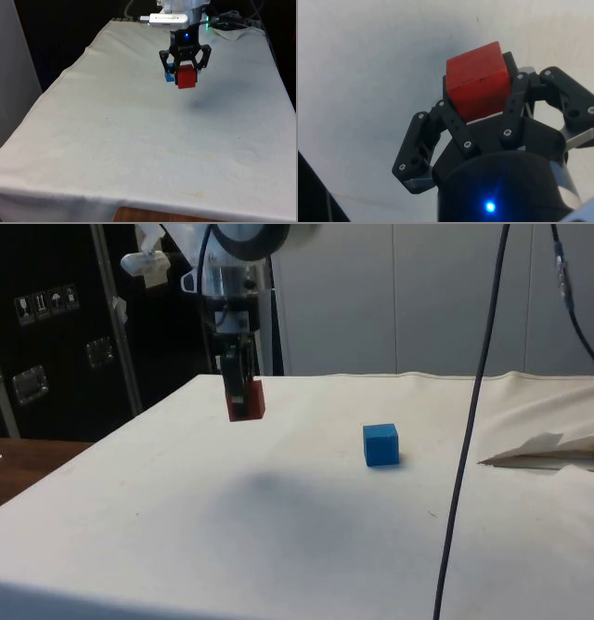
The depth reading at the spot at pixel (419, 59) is 36 cm.
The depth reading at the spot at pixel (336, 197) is 59 cm.
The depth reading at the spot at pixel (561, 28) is 33 cm.
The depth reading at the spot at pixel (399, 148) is 48 cm.
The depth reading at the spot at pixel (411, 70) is 37 cm.
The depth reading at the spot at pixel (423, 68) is 37 cm.
